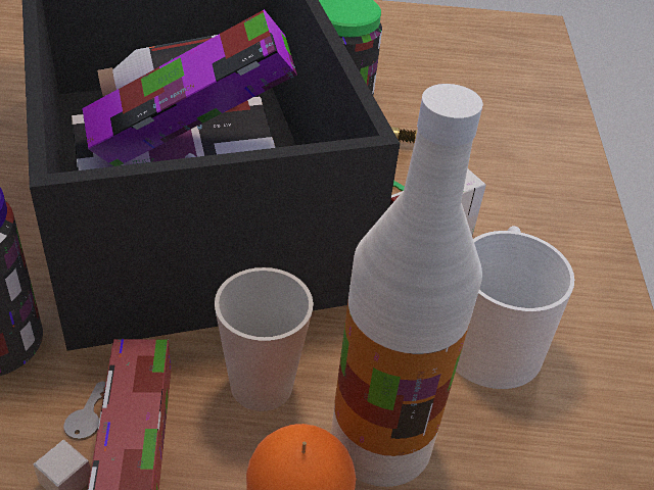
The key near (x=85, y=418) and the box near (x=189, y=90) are 26.6 centimetres apart.
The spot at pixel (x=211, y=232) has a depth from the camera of 60.8 centimetres.
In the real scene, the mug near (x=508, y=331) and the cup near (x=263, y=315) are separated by 18.4 centimetres, point to point.
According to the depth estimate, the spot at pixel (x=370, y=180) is 61.7 centimetres from the camera.
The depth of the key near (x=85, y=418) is 60.5 centimetres.
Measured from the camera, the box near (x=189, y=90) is 65.4 centimetres away.
